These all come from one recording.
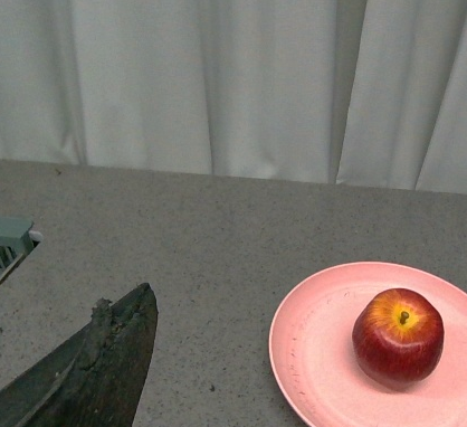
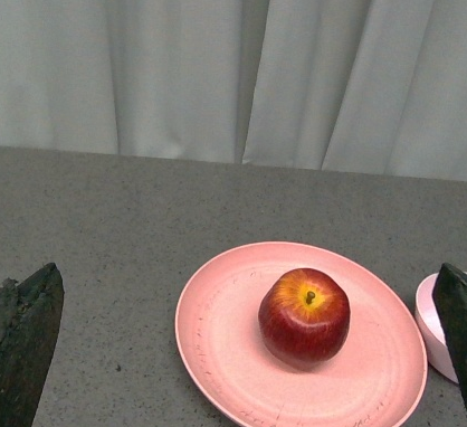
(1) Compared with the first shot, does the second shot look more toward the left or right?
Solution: right
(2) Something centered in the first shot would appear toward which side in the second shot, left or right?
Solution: left
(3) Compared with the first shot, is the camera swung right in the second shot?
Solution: yes
